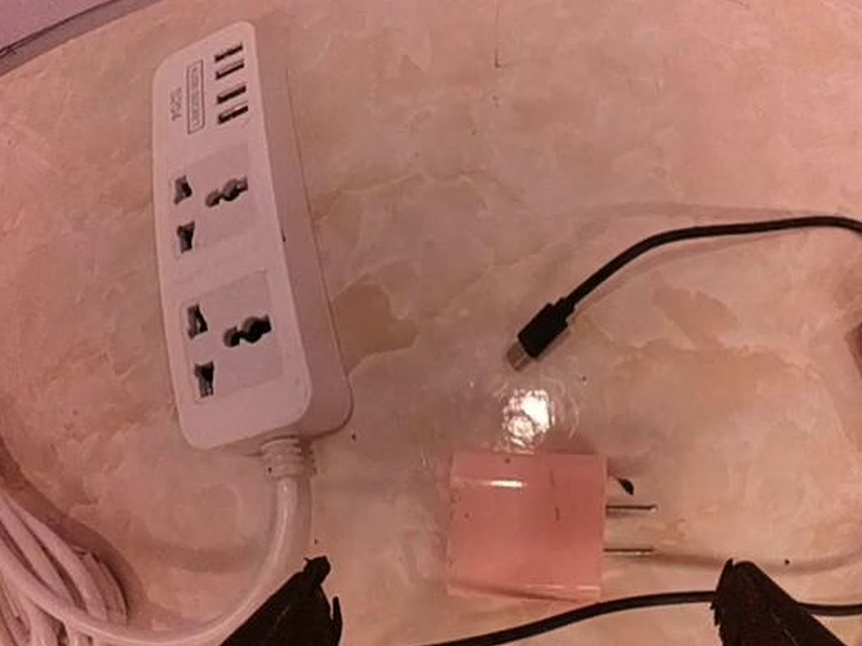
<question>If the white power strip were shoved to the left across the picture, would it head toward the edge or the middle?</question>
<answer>The edge</answer>
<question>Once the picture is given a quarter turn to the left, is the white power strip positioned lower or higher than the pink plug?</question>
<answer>Lower</answer>
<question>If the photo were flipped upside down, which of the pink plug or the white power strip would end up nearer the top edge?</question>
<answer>The pink plug</answer>
